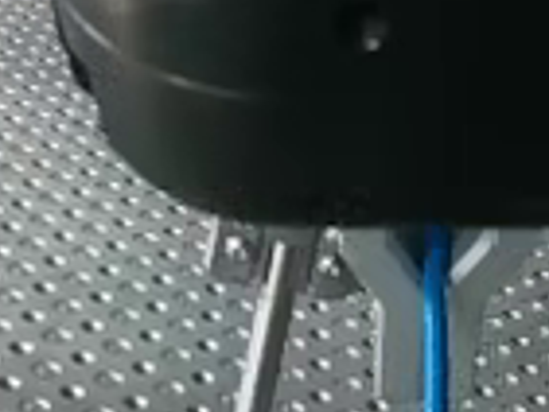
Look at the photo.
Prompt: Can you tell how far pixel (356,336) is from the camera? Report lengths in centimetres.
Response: 43.4 cm

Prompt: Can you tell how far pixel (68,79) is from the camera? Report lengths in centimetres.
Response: 60.5 cm

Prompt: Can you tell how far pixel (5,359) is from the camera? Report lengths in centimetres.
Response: 38.2 cm

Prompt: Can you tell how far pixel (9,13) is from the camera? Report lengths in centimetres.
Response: 67.6 cm

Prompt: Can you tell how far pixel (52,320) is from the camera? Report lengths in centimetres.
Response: 40.7 cm

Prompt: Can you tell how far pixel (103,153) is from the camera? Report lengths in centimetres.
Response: 53.4 cm

